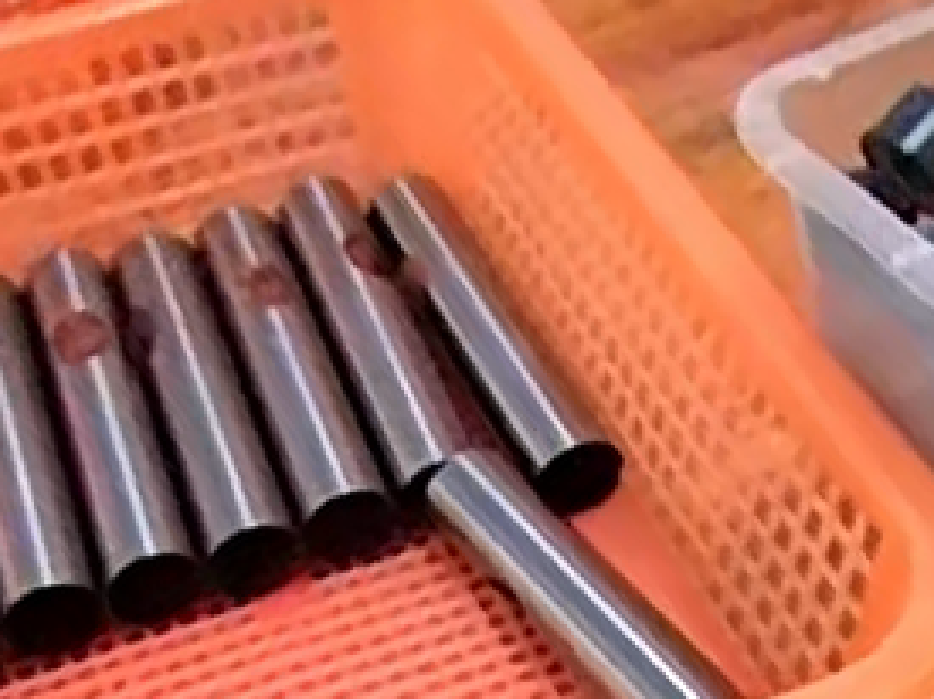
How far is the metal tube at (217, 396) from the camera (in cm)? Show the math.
Edges: (141, 236), (267, 588)
Actual size ≈ 10.6 cm
Apparent size = √((267 − 141)² + (588 − 236)²) = 374 px
Focal length ≈ 1990 px
Distance = focal length × actual size ÷ apparent size = 1990 × 10.6 ÷ 374 = 56.4 cm
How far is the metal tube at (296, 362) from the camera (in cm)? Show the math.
Edges: (235, 207), (361, 552)
Actual size ≈ 10.7 cm
Apparent size = √((361 − 235)² + (552 − 207)²) = 367 px
Distance = focal length × actual size ÷ apparent size = 1990 × 10.7 ÷ 367 = 58.0 cm
